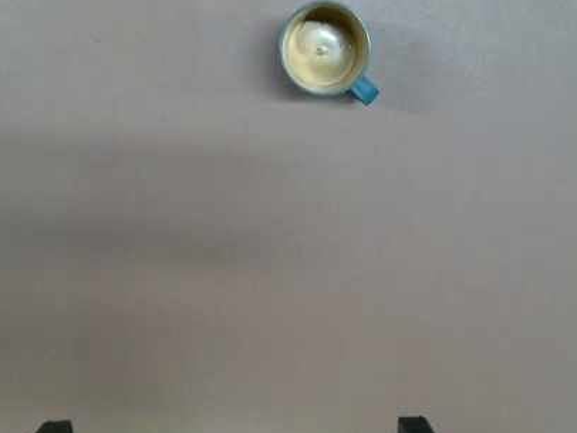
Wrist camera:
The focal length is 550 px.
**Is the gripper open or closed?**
Open

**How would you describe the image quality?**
Slightly grainy and soft

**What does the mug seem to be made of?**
It seems to be made of glazed ceramic.

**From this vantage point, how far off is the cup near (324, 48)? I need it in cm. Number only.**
58.2

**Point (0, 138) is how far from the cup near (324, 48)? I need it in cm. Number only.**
37.8

